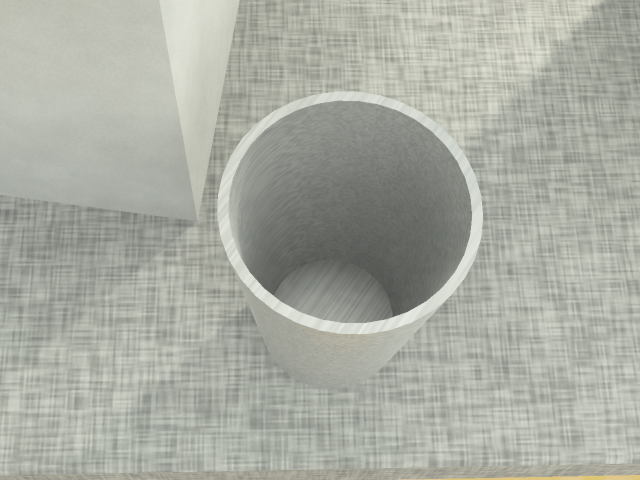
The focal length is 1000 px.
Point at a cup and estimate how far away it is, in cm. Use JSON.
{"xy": [347, 230], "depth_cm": 34.7}
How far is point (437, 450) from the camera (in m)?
0.346
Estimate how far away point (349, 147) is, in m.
0.303
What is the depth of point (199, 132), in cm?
34.9
